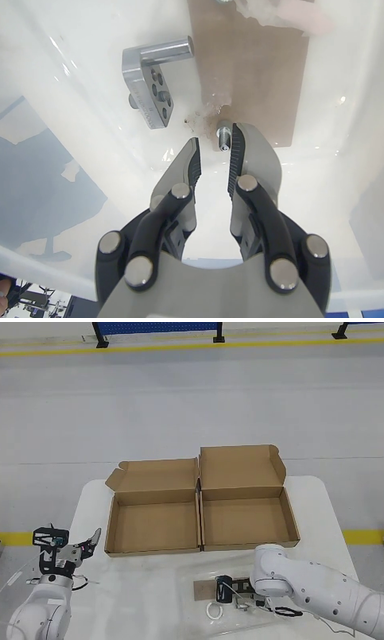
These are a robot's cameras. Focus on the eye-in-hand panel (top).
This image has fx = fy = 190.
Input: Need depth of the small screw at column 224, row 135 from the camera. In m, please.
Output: around 0.127m
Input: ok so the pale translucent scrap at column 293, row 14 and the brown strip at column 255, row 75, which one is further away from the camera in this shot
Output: the brown strip
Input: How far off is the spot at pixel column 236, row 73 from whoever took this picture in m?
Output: around 0.106m
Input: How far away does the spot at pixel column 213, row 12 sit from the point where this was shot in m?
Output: around 0.084m
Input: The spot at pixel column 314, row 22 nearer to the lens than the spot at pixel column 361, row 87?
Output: yes
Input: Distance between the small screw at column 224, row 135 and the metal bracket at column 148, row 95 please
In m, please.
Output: around 0.057m
